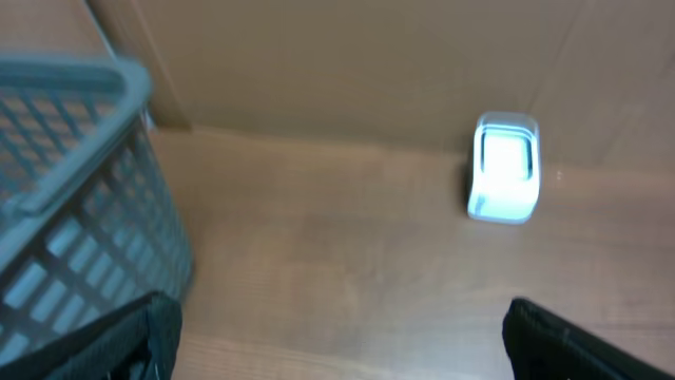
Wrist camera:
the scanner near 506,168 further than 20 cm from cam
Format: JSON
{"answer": true}
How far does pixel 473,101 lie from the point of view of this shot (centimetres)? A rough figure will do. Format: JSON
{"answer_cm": 55}
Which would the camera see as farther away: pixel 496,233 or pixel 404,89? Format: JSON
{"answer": "pixel 404,89"}
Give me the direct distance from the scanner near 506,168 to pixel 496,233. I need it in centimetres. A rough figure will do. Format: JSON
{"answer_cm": 9}
